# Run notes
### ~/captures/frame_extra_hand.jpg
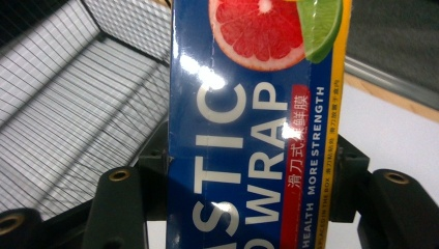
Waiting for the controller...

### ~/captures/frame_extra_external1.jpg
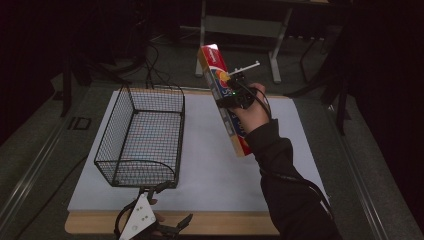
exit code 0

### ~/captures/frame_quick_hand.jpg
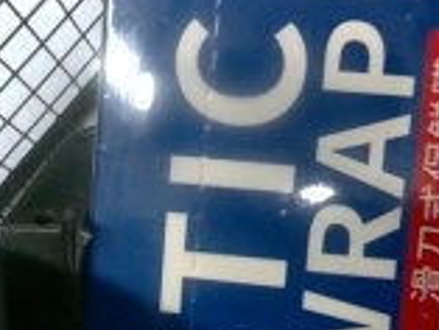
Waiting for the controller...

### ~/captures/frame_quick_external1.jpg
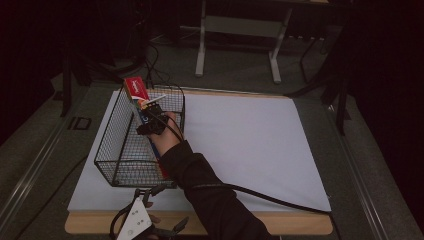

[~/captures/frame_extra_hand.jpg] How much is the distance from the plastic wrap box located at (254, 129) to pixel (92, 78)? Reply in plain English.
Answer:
roughly 0.381 metres
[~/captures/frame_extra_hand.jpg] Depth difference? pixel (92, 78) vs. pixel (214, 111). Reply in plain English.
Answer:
Just about 0.304 metres.
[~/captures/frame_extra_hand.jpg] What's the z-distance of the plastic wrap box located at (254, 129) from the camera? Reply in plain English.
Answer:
Around 0.063 metres.
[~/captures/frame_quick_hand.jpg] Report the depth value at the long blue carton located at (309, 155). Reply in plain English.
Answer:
The camera is 0.065 metres from the long blue carton located at (309, 155).
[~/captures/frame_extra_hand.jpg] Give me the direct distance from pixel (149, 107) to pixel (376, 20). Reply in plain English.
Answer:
That's roughly 1.408 metres.
